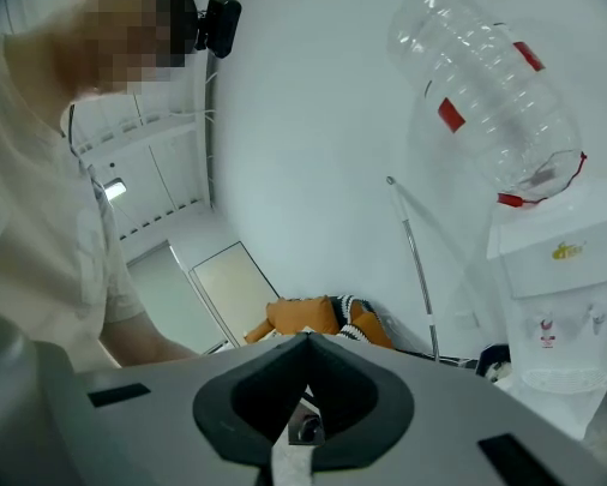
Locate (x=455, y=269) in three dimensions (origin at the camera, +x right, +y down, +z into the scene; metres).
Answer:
(0.582, 0.100, 0.569)

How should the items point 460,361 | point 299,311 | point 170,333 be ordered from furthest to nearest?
1. point 170,333
2. point 299,311
3. point 460,361

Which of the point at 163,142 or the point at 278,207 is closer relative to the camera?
the point at 278,207

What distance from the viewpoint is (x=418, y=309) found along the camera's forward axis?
31.34 inches

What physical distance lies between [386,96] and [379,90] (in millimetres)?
35

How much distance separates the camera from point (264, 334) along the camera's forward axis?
2018 mm

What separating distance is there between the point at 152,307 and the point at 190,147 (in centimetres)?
266.8

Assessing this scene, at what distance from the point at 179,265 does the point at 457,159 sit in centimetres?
370.9

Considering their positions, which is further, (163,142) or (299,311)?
(163,142)

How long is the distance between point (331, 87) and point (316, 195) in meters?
0.548

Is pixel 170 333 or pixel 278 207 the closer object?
pixel 278 207

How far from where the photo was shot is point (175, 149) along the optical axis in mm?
1842

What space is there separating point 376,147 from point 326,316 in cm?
92.2

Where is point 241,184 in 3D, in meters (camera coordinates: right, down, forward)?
(-0.643, -0.611, 1.788)

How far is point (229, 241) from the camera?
10.096 feet

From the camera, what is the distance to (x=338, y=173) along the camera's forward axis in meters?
0.815

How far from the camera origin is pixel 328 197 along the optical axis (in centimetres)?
94.5

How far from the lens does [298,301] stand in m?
1.369

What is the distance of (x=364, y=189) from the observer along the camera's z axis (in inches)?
29.45

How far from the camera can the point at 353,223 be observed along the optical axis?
0.896 metres

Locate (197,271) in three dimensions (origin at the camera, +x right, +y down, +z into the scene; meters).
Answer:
(-1.713, 0.461, 2.675)

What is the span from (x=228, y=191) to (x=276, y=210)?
1.180m

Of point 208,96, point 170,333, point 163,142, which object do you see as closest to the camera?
point 208,96
